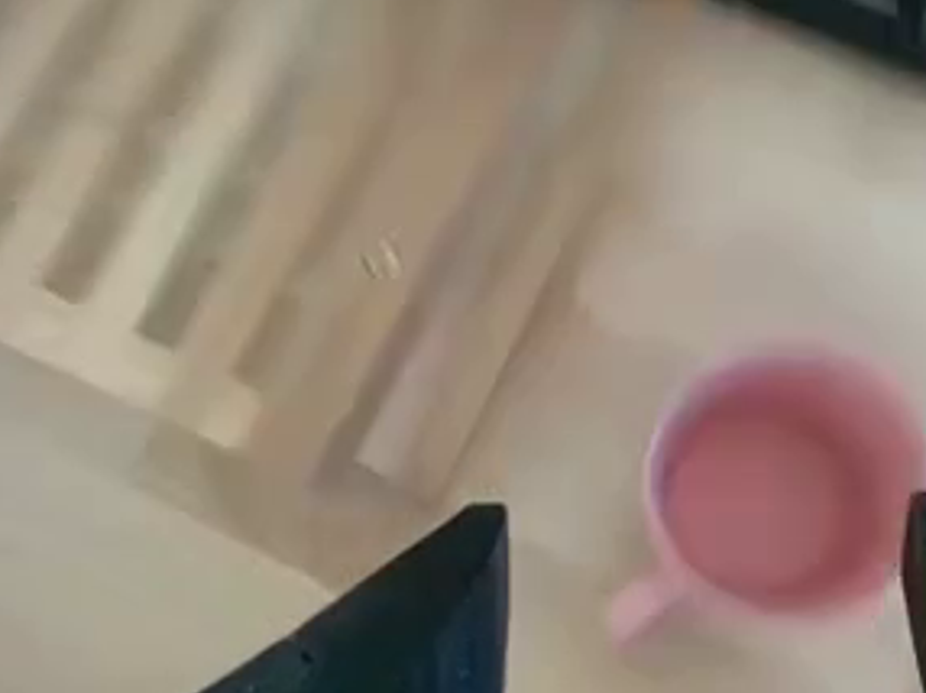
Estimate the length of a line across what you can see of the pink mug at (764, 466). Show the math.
Real size ≈ 9.7 cm
Edges: (754, 357), (779, 618)
Size in pixels = √((779 - 754)² + (618 - 357)²) = 262 px
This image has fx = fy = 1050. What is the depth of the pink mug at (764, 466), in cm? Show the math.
Distance = focal length · real size / size in pixels = 1050 · 9.7 / 262 = 38.9 cm
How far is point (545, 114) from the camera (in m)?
0.431
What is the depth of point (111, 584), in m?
0.398
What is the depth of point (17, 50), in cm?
25.9
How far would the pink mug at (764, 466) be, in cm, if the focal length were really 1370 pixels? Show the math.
Distance = focal length · real size / size in pixels = 1370 · 9.7 / 262 = 50.7 cm
